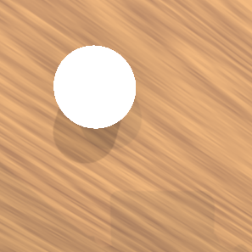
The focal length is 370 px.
Depth-wise, the cylinder @ column 94, row 87 or the spot at column 249, row 102: which comes first?
cylinder @ column 94, row 87

Depth reading at the spot at column 187, row 93 in inches?
9.6

What depth does the camera see the spot at column 202, row 58 at in inches?
9.5

Tell me if the spot at column 122, row 202 is beyond 14 in from the camera. True or false?
False

